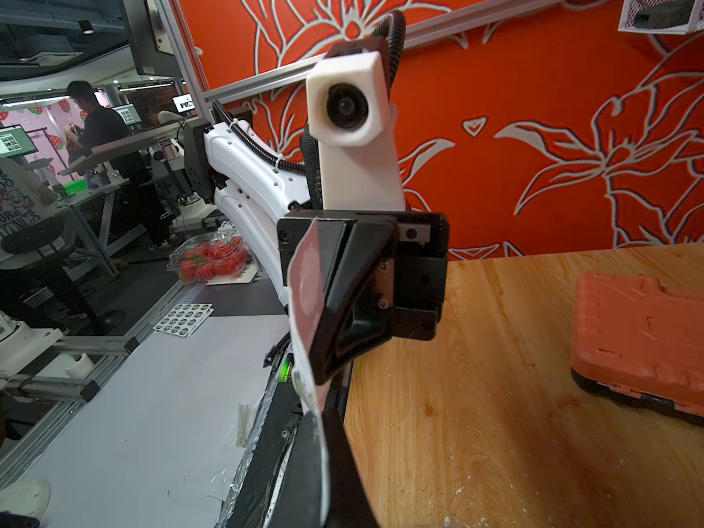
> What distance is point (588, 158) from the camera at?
Approx. 24.1 in.
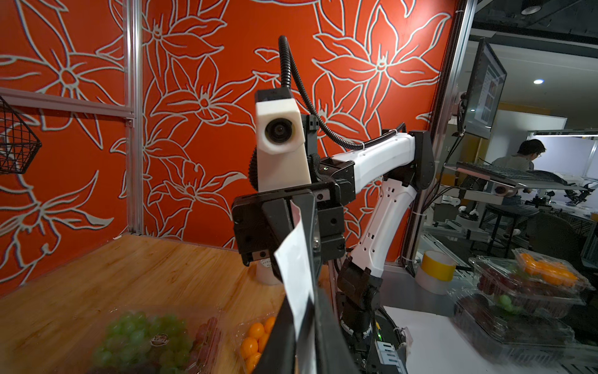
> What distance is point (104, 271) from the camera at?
Approx. 21.5 in.
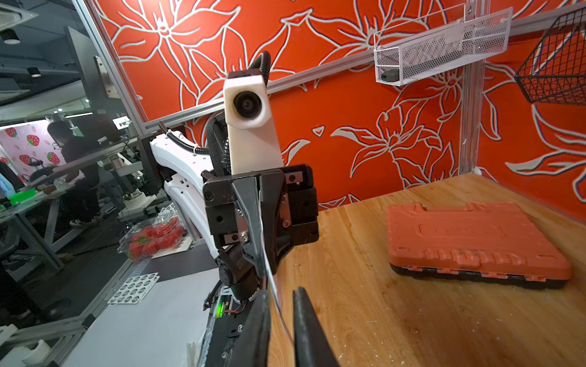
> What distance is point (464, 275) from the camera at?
Approx. 17.1 in.
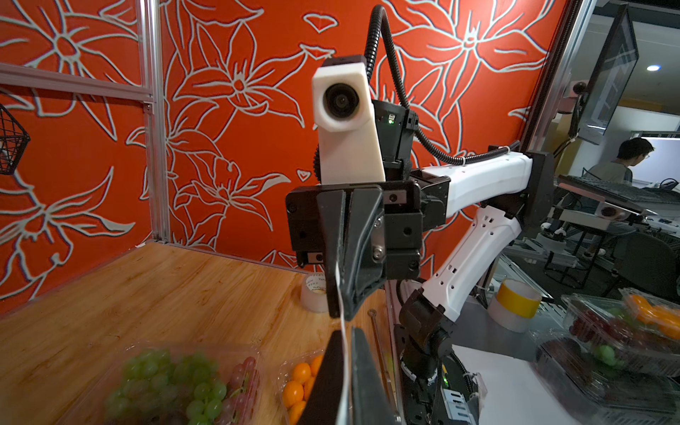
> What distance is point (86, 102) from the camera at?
Approx. 20.6 in.
